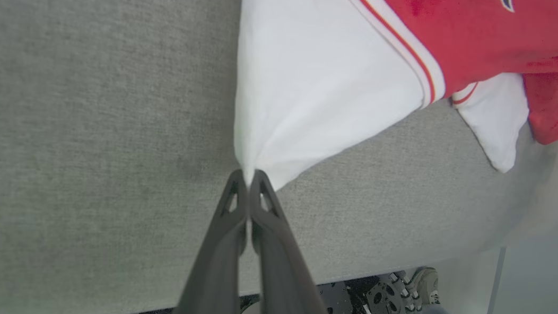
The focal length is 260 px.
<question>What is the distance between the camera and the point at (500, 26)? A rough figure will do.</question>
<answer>Approximately 18 centimetres</answer>
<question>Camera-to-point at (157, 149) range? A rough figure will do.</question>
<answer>Approximately 12 centimetres</answer>
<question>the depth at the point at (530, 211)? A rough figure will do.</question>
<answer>Approximately 30 centimetres</answer>
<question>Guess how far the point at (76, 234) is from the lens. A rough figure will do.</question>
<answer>Approximately 11 centimetres</answer>
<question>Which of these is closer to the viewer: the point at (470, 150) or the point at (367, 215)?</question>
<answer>The point at (367, 215)</answer>
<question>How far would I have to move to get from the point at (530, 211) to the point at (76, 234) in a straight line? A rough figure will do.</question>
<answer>Approximately 42 centimetres</answer>
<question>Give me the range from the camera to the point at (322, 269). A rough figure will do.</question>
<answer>Approximately 18 centimetres</answer>
